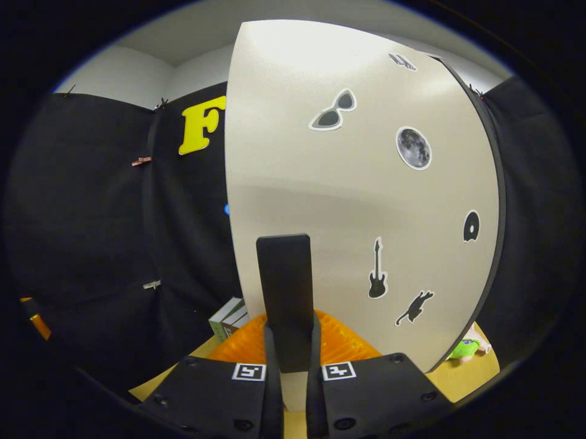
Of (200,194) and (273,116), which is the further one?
(200,194)

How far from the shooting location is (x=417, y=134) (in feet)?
0.414

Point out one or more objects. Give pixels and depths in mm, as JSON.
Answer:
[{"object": "cabinet door", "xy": [351, 183], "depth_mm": 136}]

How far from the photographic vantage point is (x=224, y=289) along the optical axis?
2.502 ft

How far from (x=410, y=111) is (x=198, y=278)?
0.912 m

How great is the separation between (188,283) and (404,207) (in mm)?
901

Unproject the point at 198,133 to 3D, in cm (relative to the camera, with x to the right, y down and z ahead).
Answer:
(-40.3, -42.4, 69.6)

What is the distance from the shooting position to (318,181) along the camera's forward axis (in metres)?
0.136

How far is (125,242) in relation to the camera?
66.7 centimetres

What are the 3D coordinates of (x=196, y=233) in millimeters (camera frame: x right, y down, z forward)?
(-397, 62, 733)

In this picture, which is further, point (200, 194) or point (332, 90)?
point (200, 194)

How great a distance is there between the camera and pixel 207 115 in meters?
0.690

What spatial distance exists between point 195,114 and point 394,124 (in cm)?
88.3

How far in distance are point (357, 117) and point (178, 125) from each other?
896mm

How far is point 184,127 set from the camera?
0.695 m

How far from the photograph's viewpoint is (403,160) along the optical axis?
131 millimetres

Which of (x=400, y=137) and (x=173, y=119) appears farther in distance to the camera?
(x=173, y=119)

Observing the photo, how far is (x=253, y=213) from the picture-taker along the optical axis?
0.449 ft
